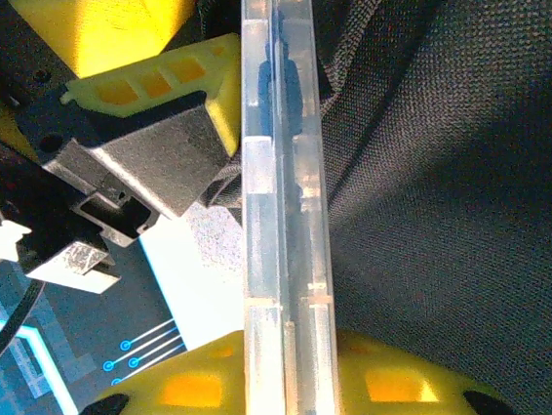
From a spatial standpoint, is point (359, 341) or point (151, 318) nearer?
point (359, 341)

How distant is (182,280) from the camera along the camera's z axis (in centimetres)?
55.6

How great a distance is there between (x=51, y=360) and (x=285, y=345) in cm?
74.9

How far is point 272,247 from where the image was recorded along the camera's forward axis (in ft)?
0.248

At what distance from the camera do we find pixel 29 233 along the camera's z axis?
0.373 ft

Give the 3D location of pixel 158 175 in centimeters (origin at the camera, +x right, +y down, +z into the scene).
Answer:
(-3.7, -1.0, 12.2)

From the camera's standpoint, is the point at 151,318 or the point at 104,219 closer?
the point at 104,219

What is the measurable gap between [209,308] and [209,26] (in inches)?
16.04

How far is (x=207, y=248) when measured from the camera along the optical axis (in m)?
0.419

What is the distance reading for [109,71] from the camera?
0.113 metres

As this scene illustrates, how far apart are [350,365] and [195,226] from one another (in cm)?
36.5

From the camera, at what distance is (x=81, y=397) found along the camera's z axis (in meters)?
0.680

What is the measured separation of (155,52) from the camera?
16.6 centimetres

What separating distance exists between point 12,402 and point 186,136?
28.99 inches

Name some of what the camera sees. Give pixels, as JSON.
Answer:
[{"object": "clear case", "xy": [278, 166]}]

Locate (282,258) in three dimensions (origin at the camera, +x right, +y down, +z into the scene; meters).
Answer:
(0.001, 0.010, 0.075)

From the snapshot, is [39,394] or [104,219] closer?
[104,219]

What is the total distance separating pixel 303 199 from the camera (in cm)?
7.9
